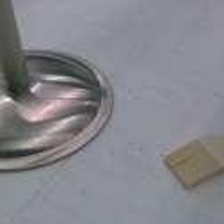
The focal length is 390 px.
Prompt: camera distance: the surface at column 182, row 87 less than the surface at column 30, row 221?
a: No
b: Yes
Response: a

Prompt: Could you work out the distance between the surface at column 30, row 221 and the surface at column 132, row 178?
a: 2.8 inches
b: 4.3 inches
Response: a

Prompt: What's the length of the vector from the surface at column 52, row 137 to the surface at column 77, row 207?
a: 2.5 inches
b: 1.4 inches
c: 4.5 inches
d: 0.8 inches
Response: a

Prompt: depth from camera for the surface at column 77, row 207
a: 9.6 inches
b: 1.0 inches
c: 2.1 inches
d: 4.5 inches
Response: a

Prompt: I want to know how far the surface at column 86, row 221 is from the surface at column 198, row 15.
a: 11.0 inches
b: 5.5 inches
Response: a

Prompt: How far into the scene is the surface at column 132, row 178, counting from the camera?
a: 10.3 inches
b: 5.7 inches
c: 1.7 inches
d: 3.1 inches
Response: a

